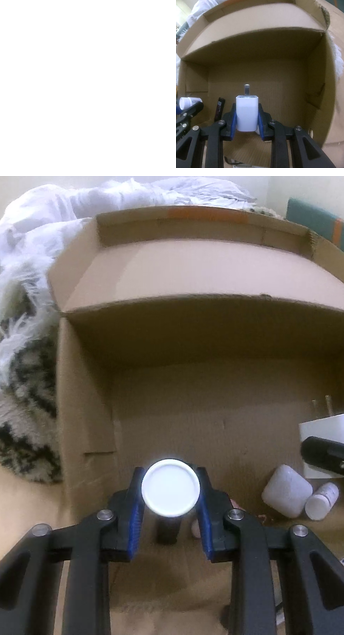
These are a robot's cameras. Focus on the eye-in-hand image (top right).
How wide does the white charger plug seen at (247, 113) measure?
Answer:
2.6 cm
